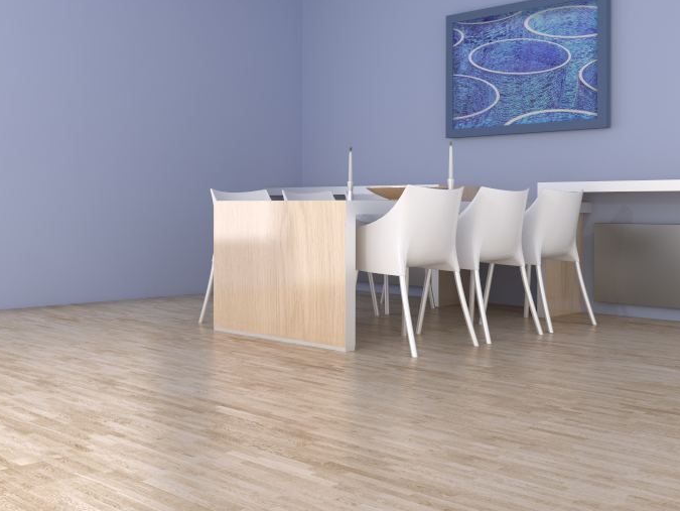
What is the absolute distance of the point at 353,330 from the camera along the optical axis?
4309mm

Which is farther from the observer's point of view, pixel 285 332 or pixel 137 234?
pixel 137 234

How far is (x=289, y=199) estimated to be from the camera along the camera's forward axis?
5.69 meters

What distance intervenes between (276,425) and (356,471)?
0.52m

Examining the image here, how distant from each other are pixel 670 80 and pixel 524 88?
3.19ft

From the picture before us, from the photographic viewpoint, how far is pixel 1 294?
5.81 meters

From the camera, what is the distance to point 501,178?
21.0 feet

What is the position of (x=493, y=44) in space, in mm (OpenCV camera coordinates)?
(1077, -1484, 6305)

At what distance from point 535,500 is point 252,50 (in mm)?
5728

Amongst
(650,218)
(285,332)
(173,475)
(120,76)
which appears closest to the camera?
(173,475)

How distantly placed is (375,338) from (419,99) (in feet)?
8.90

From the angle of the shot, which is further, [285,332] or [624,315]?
[624,315]

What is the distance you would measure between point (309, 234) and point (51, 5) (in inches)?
114

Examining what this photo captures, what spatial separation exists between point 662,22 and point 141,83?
3589 mm

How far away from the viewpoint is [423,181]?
6866mm

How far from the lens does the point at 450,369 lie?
3.86 m

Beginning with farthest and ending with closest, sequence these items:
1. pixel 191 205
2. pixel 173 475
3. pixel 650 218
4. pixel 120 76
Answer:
pixel 191 205, pixel 120 76, pixel 650 218, pixel 173 475

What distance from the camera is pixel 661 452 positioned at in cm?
262

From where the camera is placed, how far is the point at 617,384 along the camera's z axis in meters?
3.58

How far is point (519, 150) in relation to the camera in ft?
20.6

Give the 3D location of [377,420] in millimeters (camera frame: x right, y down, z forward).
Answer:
(118, 530, 2925)

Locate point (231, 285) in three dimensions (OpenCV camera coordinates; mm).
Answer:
(-592, 164, 4844)
